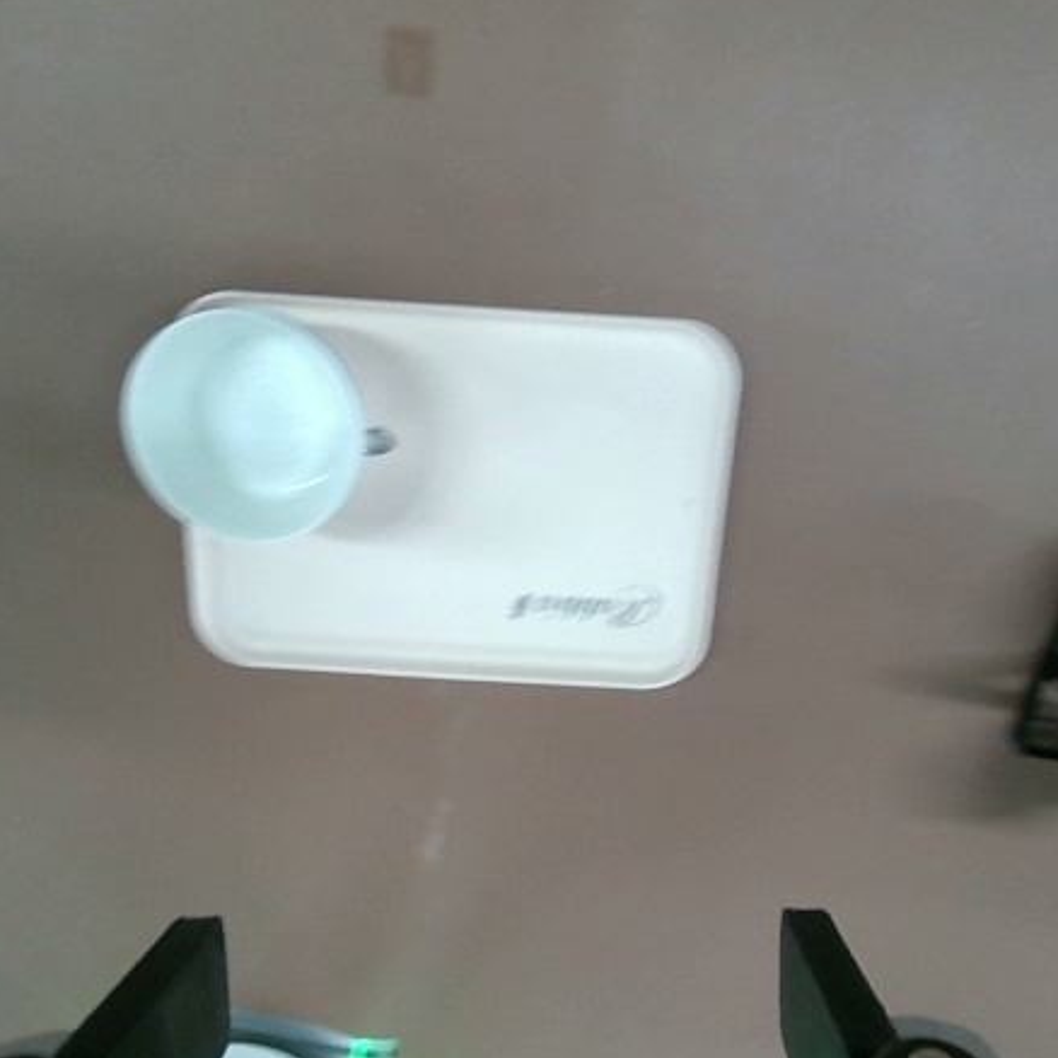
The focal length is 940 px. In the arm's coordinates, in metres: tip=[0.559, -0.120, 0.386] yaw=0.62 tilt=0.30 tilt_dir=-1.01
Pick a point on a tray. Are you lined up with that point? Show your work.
Tray: pixel (515, 508)
Where the gripper would land: (558, 428)
Error right in the image ≈ -0.025 m
Error up in the image ≈ -0.046 m
Image right, in the arm's axes = (cos(yaw), sin(yaw)) = (cos(0.62), sin(0.62)) = (0.814, 0.581)
Image up, in the arm's axes = (-sin(yaw), cos(yaw)) = (-0.581, 0.814)
Move = error right · image right + error up · image up = -0.025 · (0.814, 0.581) + (-0.046) · (-0.581, 0.814) = (0.006, -0.052) m
New position = tip + move = (0.559, -0.120) + (0.006, -0.052) = (0.565, -0.172) m
Distance to move = √(0.006² + (-0.052)²) = 0.052 m
Lined up (within 0.02 m)? 0.052 ≥ 0.02, so no
